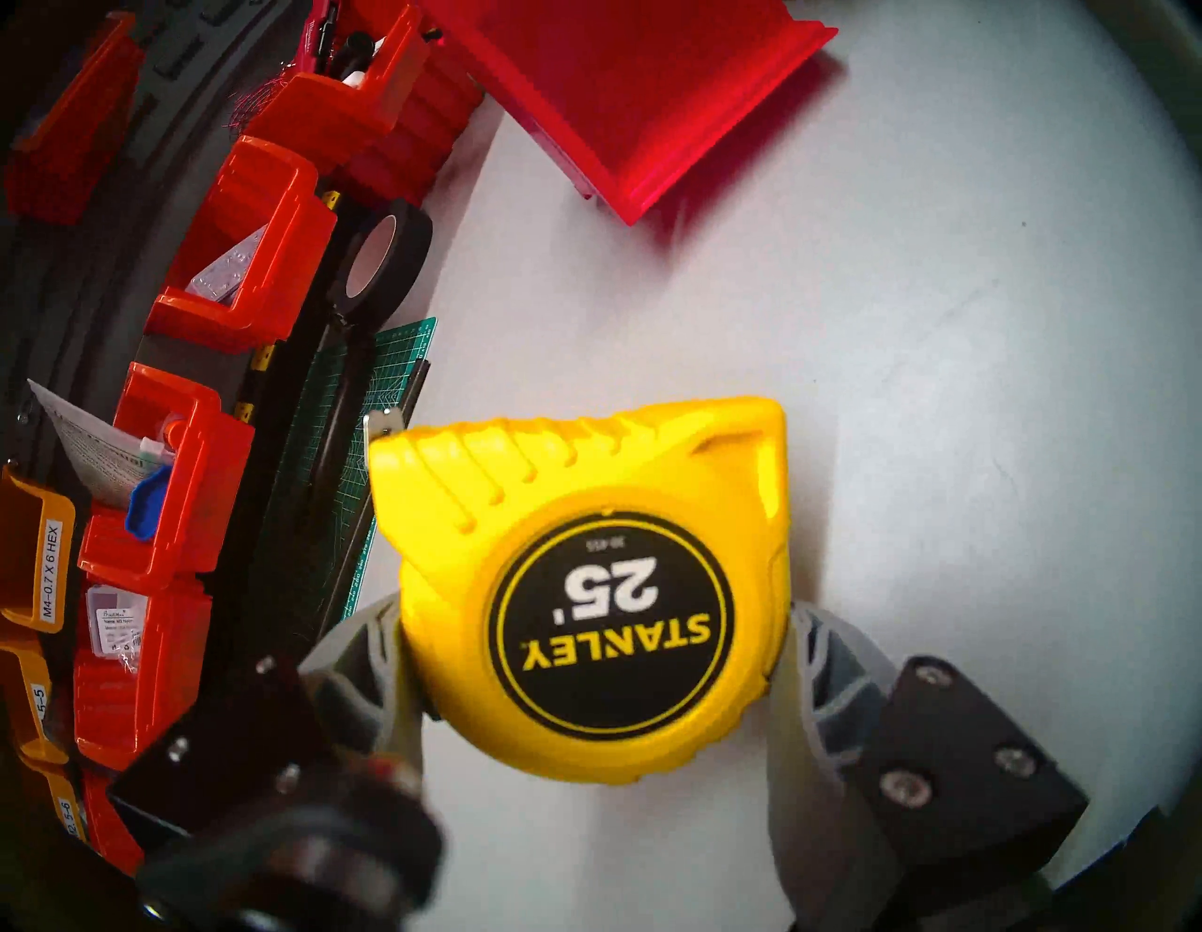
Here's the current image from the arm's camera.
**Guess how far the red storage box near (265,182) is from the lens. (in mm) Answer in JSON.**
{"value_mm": 224}

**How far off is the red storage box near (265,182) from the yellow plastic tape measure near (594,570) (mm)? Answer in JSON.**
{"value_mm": 304}

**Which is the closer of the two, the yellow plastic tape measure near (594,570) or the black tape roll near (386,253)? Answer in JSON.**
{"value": "yellow plastic tape measure"}

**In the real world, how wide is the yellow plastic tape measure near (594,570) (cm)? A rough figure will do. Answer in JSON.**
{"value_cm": 8}

